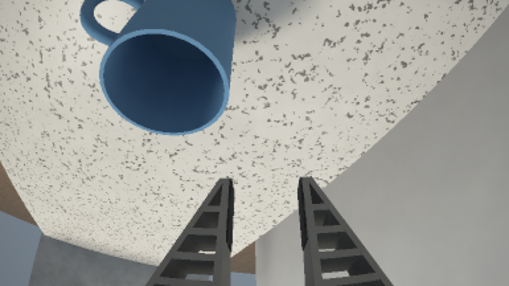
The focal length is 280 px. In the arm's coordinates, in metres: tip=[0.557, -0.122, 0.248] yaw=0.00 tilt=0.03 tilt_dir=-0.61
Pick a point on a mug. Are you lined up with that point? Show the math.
Mug: at (165, 65)
Where the gripper would land: (258, 21)
Offset right in the picture ≈ -0.085 m
Offset up in the picture ≈ -0.026 m
Picture right, in the arm's axes = (cos(yaw), sin(yaw)) = (cos(0.00), sin(0.00)) = (1.000, 0.000)
Picture up, in the arm's axes = (-sin(yaw), cos(yaw)) = (0.000, 1.000)
Move = offset right × picture right + offset up × picture up = -0.085 × (1.000, 0.000) + (-0.026) × (0.000, 1.000) = (-0.085, -0.026) m
Target = tip + move = (0.557, -0.122) + (-0.085, -0.026) = (0.472, -0.148) m
Length of the move = √((-0.085)² + (-0.026)²) = 0.089 m
Lined up (within 0.02 m)? 0.089 ≥ 0.02, so no
